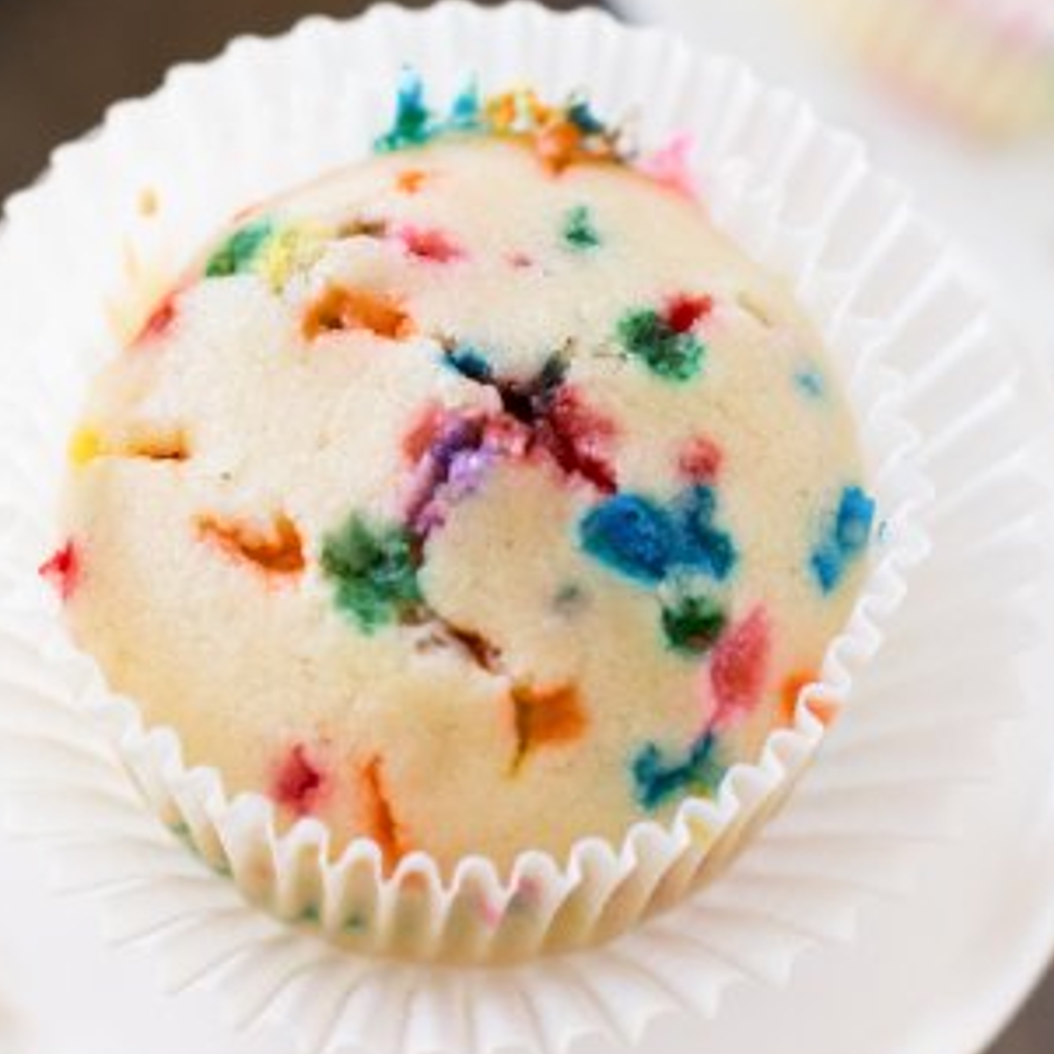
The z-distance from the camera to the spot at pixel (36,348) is 32 centimetres.
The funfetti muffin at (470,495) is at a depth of 30 centimetres.
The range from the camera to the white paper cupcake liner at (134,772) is 31 centimetres.
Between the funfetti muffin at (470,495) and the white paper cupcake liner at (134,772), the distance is 4 centimetres.
